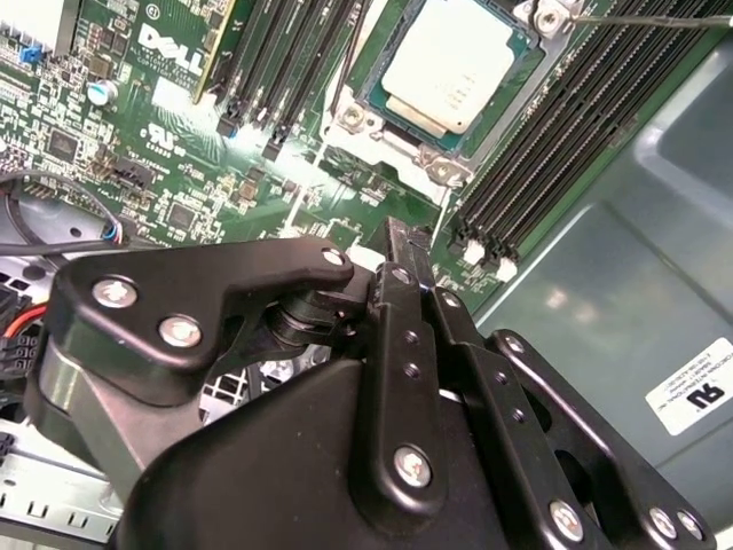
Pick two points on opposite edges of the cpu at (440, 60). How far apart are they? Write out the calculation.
Real span ≈ 4.3 cm
Endpoints: (404, 38), (493, 94)
Apparent span = √((493 − 404)² + (94 − 38)²) = 105 px
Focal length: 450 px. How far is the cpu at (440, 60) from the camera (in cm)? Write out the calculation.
Distance from the camera = focal length × real span / apparent span = 450 × 4.3 / 105 = 18.4 cm
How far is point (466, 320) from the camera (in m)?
0.124
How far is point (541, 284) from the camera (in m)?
0.221
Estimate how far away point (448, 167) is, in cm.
20.4
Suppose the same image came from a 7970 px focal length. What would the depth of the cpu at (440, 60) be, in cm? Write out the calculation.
Distance from the camera = focal length × real span / apparent span = 7970 × 4.3 / 105 = 326.4 cm
